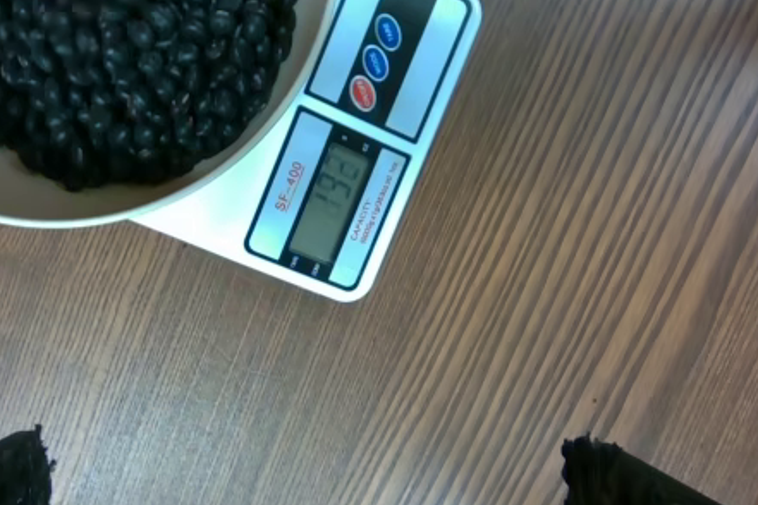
How much lateral travel brings the tool tip in line with the grey display at (337, 189) (metres)?
right by 0.008 metres

By how much should the gripper move forward to bring its tips level with the grey display at (337, 189) (metres)?
approx. 0.171 metres

